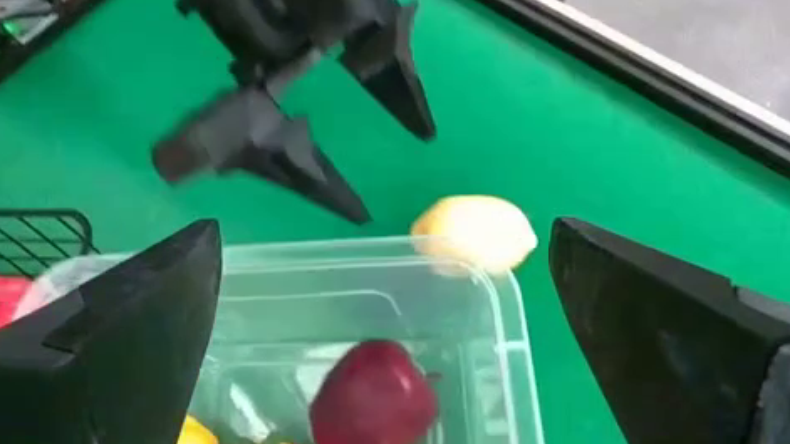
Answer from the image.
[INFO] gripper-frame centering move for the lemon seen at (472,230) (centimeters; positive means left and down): -7.4, 11.8
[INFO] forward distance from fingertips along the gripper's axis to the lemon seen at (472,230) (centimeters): 21.9
